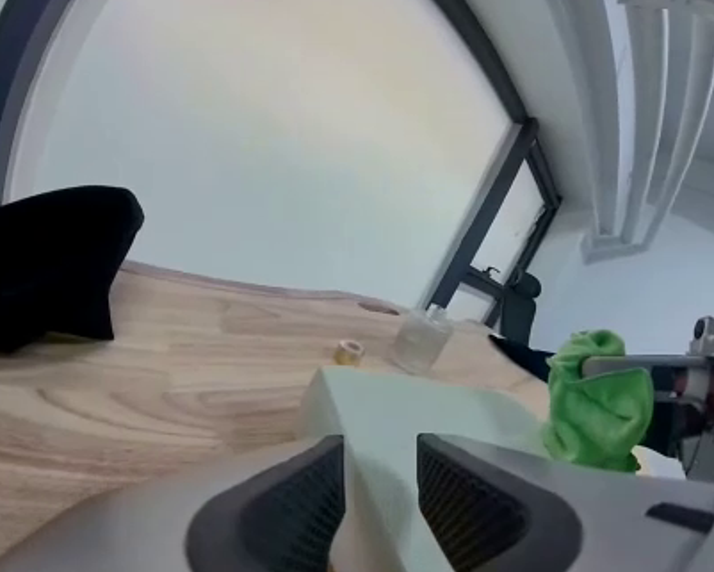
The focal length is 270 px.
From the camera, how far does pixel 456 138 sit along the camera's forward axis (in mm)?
1000

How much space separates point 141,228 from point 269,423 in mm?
678

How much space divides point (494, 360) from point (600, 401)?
1.514ft

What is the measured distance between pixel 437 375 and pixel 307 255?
63.8 centimetres

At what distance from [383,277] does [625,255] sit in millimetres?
2571

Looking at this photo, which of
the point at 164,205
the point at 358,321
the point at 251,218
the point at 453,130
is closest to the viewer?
the point at 358,321

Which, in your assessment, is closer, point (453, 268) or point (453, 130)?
point (453, 130)

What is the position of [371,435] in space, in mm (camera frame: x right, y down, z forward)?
(6, 74, 121)

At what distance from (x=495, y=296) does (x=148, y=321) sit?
1.935 m

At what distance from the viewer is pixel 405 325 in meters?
0.373

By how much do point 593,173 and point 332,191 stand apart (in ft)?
5.060

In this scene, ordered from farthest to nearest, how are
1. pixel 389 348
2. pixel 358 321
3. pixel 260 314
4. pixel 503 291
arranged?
pixel 503 291 → pixel 358 321 → pixel 389 348 → pixel 260 314

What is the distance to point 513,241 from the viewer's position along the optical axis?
1.612 metres

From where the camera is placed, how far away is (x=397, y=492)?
0.331 feet

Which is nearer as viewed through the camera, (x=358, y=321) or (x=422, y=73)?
(x=358, y=321)

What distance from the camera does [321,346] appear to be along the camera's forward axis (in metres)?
0.313

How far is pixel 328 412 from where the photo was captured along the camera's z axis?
0.132 m

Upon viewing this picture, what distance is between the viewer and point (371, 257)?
105.5 centimetres

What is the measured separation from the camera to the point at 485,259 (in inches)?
59.11

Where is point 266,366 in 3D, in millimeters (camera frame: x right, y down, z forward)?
(-84, 72, 235)

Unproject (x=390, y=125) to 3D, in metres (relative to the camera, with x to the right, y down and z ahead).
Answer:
(0.104, -0.536, 0.831)

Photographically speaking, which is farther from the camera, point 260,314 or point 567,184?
point 567,184

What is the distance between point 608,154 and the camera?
45.04 inches
